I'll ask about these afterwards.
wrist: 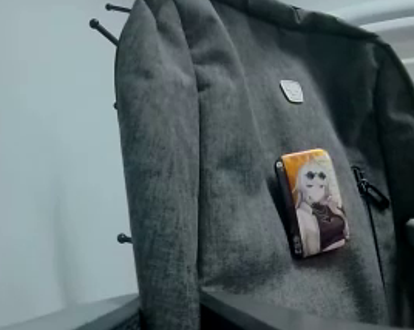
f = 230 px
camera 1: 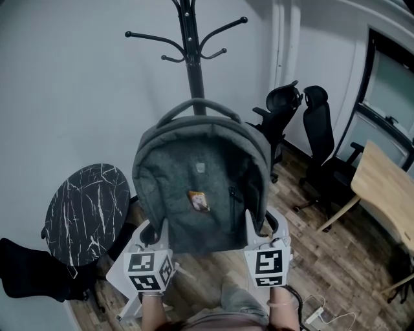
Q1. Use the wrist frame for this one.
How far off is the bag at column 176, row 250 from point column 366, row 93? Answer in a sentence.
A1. The real-world distance between point column 366, row 93 and the bag at column 176, row 250 is approximately 22.5 cm.

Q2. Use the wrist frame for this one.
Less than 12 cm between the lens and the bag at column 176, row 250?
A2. yes

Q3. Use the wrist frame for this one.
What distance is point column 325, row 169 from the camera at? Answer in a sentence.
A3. Measured from the camera, point column 325, row 169 is 15.2 cm away.

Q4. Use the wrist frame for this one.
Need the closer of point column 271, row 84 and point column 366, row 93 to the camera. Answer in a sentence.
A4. Comparing point column 271, row 84 and point column 366, row 93, the smaller distance from the camera belongs to point column 271, row 84.

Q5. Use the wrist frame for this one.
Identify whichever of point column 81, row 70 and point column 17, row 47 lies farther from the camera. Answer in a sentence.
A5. Depth comparison of point column 81, row 70 and point column 17, row 47: the farther is point column 81, row 70.

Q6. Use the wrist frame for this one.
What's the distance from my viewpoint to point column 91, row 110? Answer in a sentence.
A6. The distance between the lens and point column 91, row 110 is 113.7 cm.

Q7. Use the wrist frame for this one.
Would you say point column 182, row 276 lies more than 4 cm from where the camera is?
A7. yes

